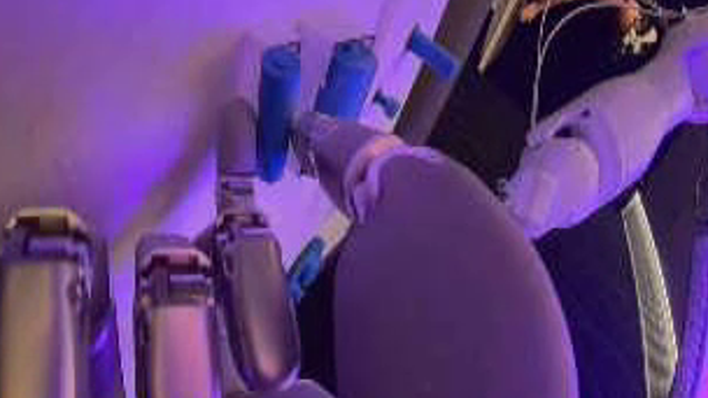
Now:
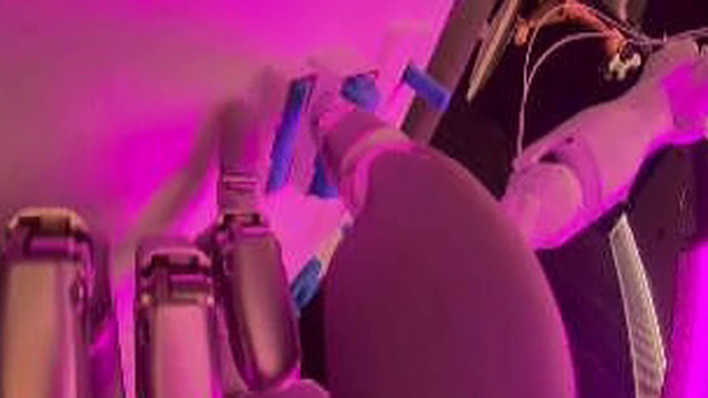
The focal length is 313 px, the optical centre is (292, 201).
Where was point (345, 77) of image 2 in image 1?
[338, 44]
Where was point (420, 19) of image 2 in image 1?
out of view
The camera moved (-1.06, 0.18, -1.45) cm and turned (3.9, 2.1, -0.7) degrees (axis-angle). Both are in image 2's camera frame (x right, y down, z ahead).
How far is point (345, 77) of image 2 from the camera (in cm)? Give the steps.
Same point in image 1: (338, 44)
Lens distortion: too large to triangulate
Depth ≈ 14.9 cm
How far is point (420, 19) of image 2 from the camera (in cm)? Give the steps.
Same point in image 1: out of view, so can't triangulate
Depth ≈ 23.6 cm
